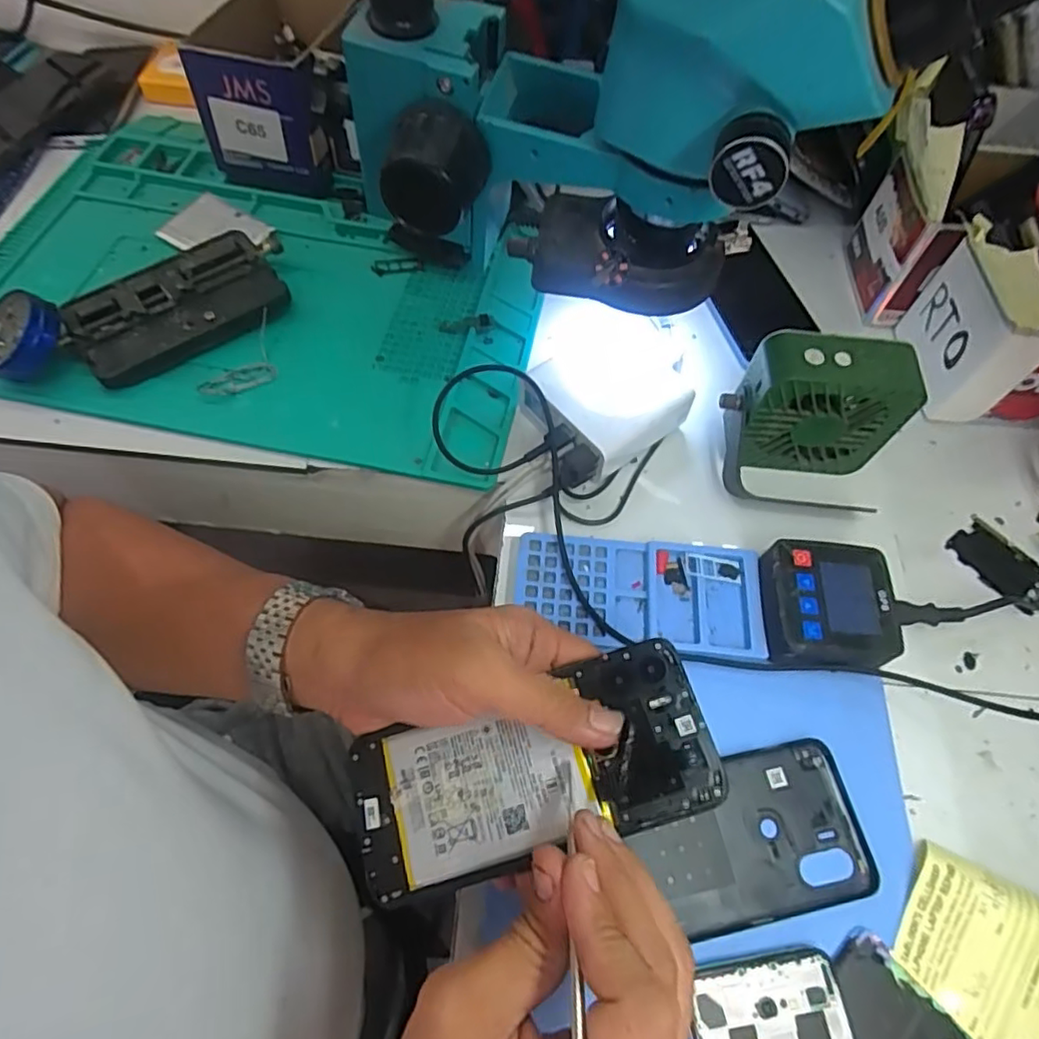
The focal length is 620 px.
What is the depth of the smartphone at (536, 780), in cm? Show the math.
Edge pixels: (359, 826), (704, 717)
Physical size across the view ≈ 16.0 cm
Size in pixels = √((704 - 359)² + (826 - 717)²) = 362 px
Depth = focal length × physical size / size in pixels = 620 × 16.0 / 362 = 27.4 cm
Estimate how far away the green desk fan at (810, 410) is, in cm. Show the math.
Edge pixels: (719, 399), (927, 399)
Physical size across the view ≈ 13.5 cm
Size in pixels = 927 - 719 = 208 px
Depth = focal length × physical size / size in pixels = 620 × 13.5 / 208 = 40.2 cm
